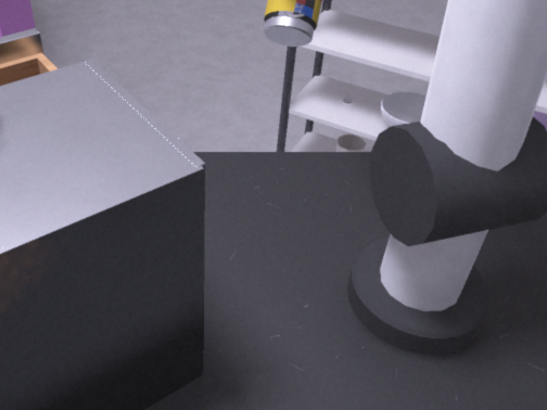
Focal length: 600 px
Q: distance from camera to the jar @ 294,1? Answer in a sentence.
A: I'd say 76.9 centimeters.
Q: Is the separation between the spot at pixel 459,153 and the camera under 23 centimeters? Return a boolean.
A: False
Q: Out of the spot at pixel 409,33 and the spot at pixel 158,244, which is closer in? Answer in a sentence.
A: The spot at pixel 158,244 is nearer the lens.
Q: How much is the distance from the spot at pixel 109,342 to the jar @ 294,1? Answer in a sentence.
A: That's roughly 50.4 centimeters.
